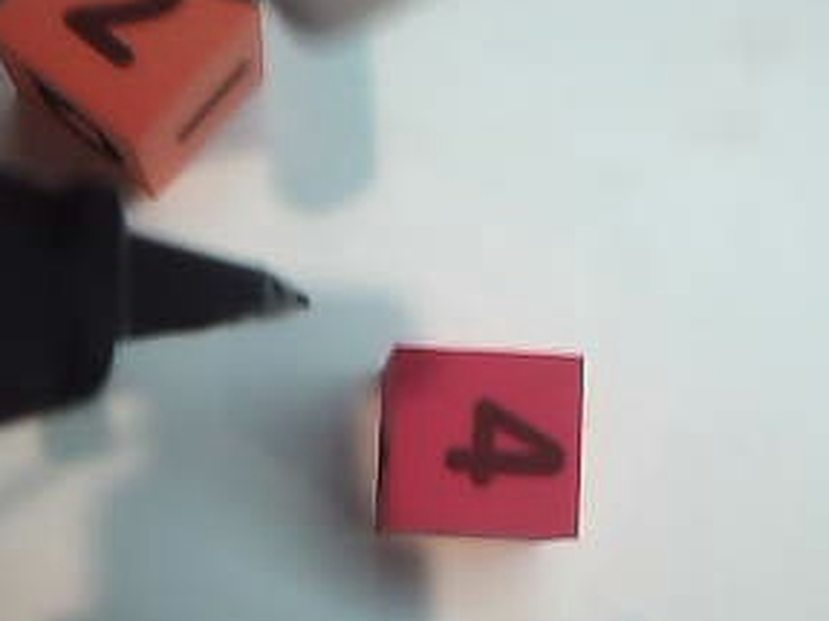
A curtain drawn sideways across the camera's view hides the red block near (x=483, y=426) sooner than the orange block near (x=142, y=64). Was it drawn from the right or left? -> right
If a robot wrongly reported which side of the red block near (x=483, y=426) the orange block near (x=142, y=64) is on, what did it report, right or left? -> right
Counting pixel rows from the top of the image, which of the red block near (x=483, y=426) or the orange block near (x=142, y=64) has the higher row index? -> the red block
